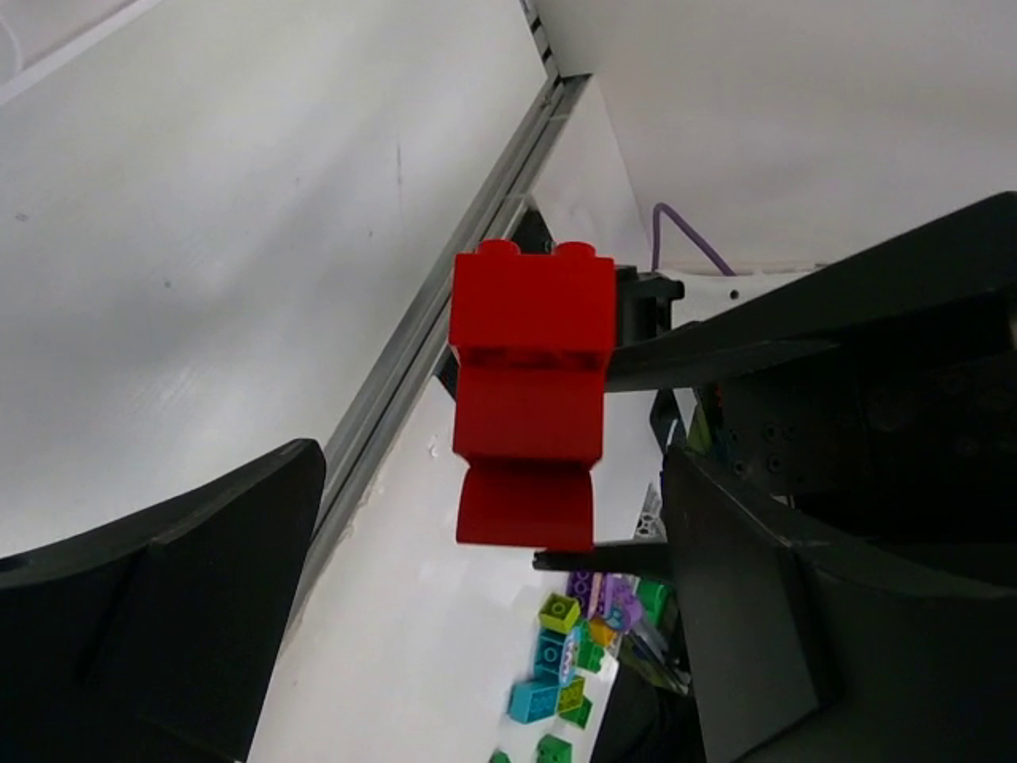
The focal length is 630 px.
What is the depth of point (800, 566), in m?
0.08
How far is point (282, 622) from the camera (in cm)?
12.6
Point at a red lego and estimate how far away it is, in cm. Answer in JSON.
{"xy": [531, 334], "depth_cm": 12.3}
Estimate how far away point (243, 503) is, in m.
0.11
